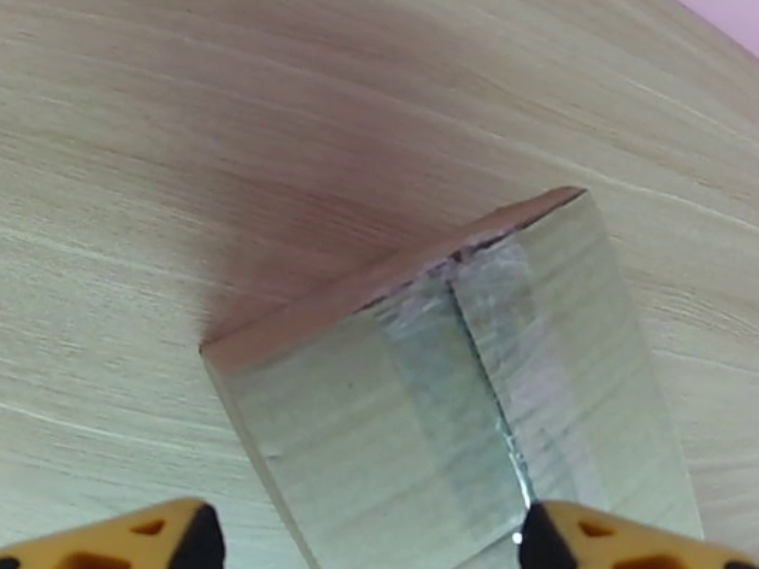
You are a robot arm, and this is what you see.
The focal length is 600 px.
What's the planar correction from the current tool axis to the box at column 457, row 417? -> Move 0.024 metres to the right and 0.036 metres down.
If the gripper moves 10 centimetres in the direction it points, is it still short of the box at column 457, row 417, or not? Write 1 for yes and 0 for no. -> 0
